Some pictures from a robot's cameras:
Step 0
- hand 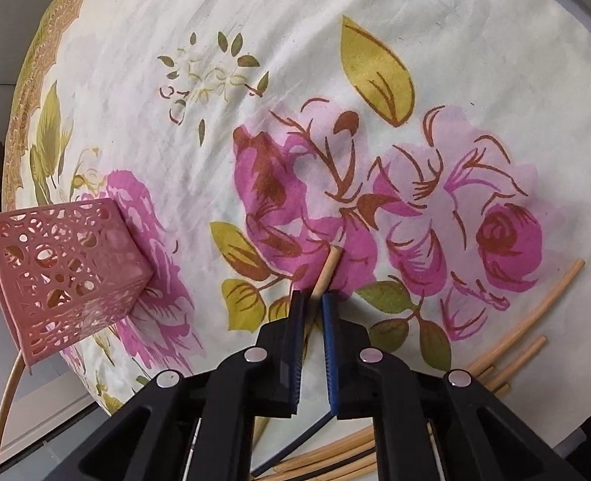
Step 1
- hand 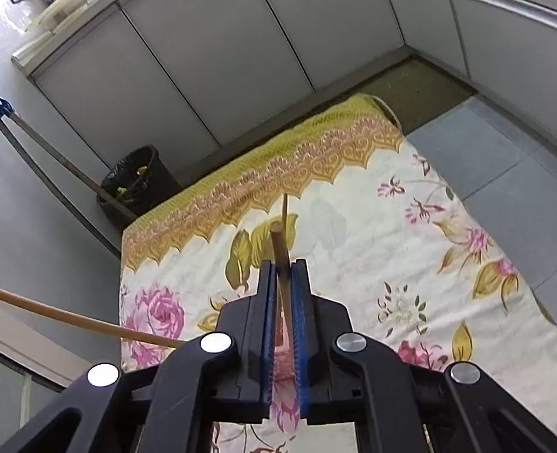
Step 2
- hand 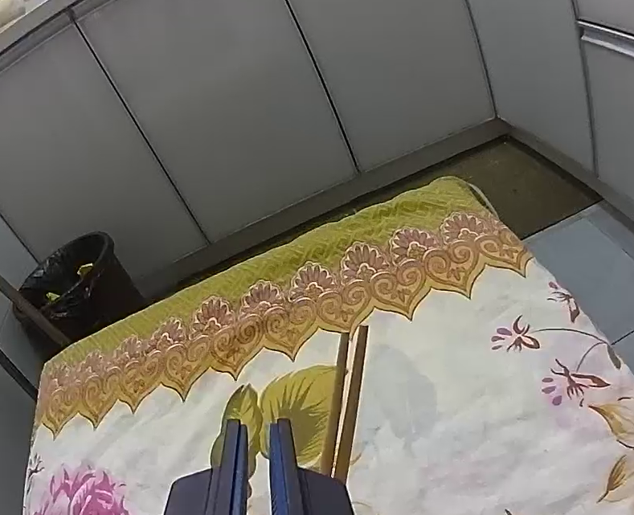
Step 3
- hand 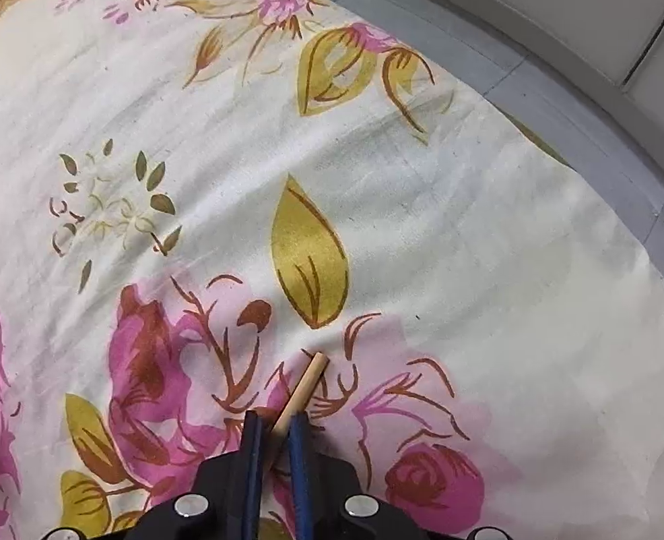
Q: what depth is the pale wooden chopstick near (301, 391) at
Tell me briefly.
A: About 4.8 inches from the camera.
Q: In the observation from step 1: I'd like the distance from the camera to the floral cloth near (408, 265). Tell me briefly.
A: Depth: 17.5 inches.
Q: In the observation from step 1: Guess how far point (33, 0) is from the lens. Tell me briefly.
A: Looks like 42.9 inches.
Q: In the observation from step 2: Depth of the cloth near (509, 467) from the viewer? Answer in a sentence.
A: I'd estimate 12.6 inches.
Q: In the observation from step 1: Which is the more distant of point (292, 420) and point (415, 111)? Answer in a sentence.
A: It would be point (415, 111).
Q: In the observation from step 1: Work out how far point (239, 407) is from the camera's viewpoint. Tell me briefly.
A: 2.8 inches.
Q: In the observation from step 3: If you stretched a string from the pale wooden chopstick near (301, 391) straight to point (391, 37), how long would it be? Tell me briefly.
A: ~6.0 inches
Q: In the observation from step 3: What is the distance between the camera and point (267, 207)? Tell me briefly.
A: 5.6 inches from the camera.
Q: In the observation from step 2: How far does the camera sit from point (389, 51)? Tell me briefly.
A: 41.5 inches, roughly.
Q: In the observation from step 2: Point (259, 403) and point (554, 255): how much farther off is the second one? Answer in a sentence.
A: My estimate is 17.5 inches.
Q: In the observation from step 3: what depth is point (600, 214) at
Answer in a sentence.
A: I'd say 5.3 inches.
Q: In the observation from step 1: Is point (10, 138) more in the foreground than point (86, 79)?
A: yes
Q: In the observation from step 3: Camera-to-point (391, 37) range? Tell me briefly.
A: Roughly 6.5 inches.
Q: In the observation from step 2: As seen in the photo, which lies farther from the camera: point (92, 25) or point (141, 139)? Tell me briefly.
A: Point (141, 139), I'd say.
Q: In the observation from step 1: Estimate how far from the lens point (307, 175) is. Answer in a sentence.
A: It's about 25.1 inches away.
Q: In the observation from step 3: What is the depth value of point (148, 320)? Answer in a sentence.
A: It's about 5.3 inches away.
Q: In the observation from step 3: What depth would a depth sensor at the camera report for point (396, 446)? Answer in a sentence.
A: It's 4.6 inches away.
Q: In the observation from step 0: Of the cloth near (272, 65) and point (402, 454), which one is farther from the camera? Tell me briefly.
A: Probably the cloth near (272, 65).
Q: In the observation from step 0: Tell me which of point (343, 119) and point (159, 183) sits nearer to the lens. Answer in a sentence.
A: Point (343, 119) is in front.
